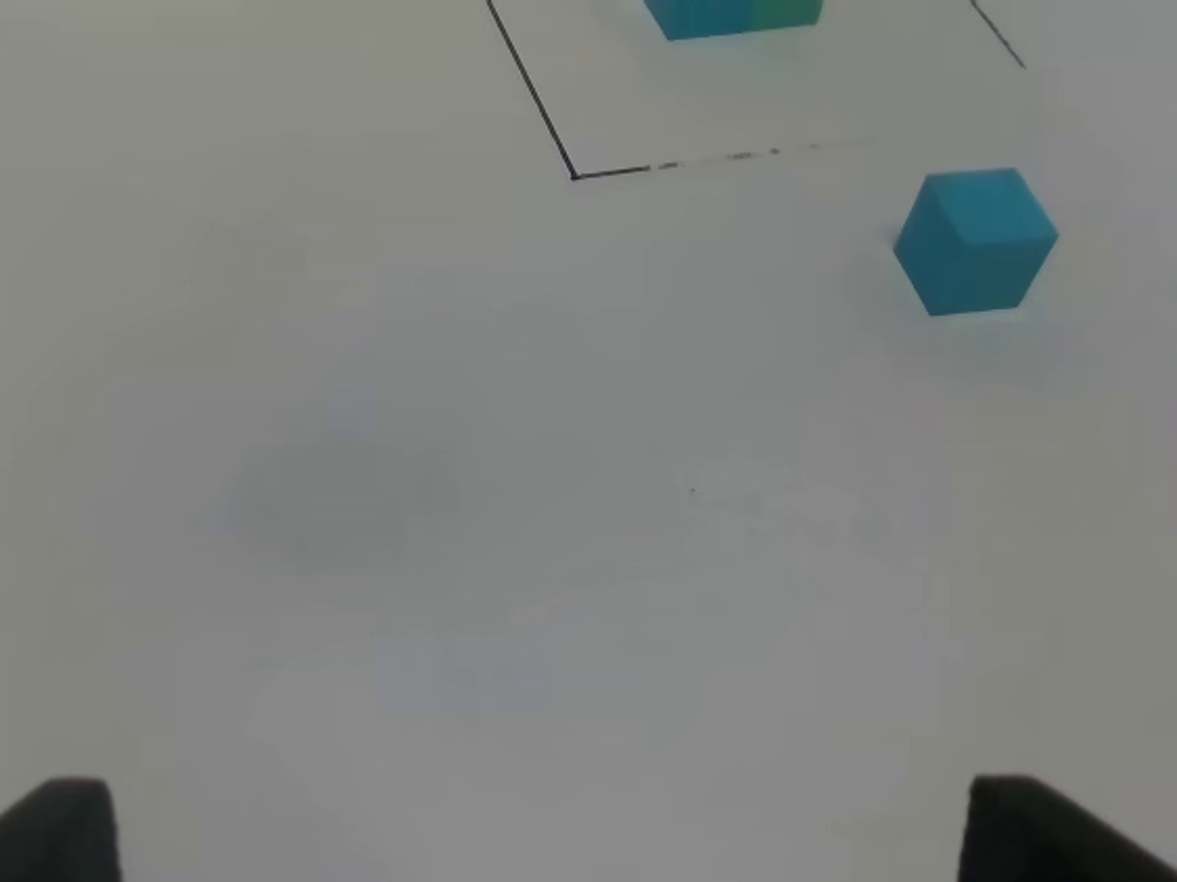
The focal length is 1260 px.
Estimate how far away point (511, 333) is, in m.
0.485
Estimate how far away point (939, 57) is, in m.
0.623
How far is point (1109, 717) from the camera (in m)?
0.404
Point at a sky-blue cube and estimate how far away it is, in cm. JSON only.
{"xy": [975, 241], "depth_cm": 48.4}
